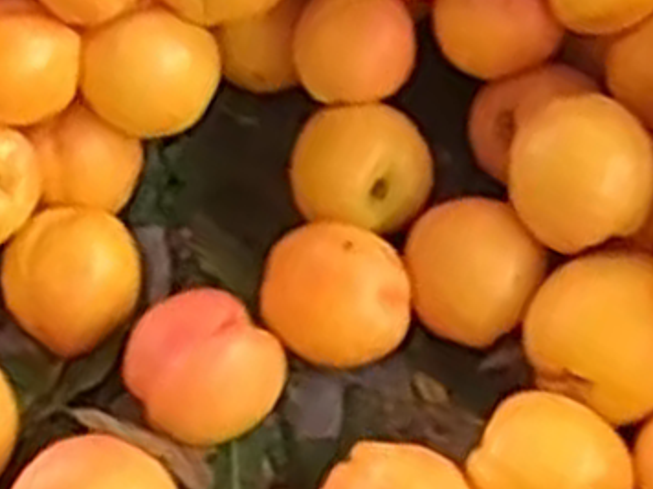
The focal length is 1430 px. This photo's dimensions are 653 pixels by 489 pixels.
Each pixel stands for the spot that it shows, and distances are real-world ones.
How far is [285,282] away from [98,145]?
113mm

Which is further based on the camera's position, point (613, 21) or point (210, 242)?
point (210, 242)

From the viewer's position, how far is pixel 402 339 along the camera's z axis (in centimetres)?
62.4

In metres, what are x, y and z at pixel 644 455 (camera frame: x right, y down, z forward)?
(0.132, 0.087, 0.596)

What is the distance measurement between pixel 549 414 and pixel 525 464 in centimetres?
3.0

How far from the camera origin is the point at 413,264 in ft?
2.070

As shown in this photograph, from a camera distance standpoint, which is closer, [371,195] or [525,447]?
[525,447]

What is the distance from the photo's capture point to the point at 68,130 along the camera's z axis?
0.647 metres

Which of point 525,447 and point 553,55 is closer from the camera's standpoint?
point 525,447

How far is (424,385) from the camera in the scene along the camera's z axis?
2.093 feet

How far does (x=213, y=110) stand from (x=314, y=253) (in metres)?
0.113

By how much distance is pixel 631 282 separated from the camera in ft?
1.961

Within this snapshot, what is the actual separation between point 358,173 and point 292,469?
135mm

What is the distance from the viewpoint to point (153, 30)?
0.620 m

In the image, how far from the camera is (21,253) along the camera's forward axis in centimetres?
61.9

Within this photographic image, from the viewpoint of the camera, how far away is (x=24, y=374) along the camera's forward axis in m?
0.650

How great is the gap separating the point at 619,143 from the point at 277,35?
170 mm

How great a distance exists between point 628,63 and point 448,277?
12.1 centimetres

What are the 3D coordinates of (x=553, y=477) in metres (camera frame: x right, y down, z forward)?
(0.090, 0.093, 0.573)

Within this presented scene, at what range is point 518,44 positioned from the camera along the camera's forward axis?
64.1 centimetres

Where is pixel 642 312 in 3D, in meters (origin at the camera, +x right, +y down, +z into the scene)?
(0.131, 0.028, 0.595)
